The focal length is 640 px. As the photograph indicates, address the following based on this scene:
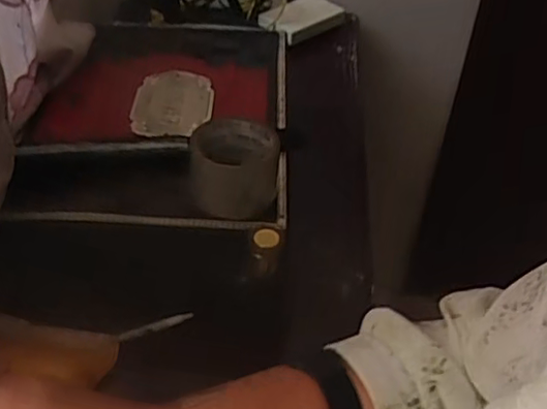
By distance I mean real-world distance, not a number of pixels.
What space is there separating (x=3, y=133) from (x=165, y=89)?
28.1cm

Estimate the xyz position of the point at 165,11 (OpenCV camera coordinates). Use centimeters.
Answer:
(-19.3, -34.2, 114.9)

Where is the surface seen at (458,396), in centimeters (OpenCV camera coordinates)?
(10.3, 10.7, 36.0)

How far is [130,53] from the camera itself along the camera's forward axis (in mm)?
901

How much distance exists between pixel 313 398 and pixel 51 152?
1.432 ft

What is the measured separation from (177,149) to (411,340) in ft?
1.274

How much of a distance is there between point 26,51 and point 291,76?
23.32 inches

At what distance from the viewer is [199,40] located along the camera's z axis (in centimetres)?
90.3

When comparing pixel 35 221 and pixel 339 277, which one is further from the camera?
pixel 339 277

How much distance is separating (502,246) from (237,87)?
41.86 inches

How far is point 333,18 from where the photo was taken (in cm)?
121.4

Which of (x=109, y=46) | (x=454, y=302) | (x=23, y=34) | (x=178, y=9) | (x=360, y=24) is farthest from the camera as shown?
(x=360, y=24)

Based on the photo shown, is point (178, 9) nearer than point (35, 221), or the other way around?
point (35, 221)

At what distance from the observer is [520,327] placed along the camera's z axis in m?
0.334

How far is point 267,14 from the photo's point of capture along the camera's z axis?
1211 millimetres

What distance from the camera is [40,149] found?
0.650 meters

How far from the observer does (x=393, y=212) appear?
1753 mm

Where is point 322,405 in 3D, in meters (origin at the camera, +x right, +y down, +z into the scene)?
(0.026, 0.108, 0.338)

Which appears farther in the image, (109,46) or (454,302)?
(109,46)

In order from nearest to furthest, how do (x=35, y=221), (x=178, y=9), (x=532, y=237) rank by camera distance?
1. (x=35, y=221)
2. (x=178, y=9)
3. (x=532, y=237)

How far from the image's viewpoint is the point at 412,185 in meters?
1.719

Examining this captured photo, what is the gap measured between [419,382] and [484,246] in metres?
1.424

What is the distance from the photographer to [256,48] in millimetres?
911
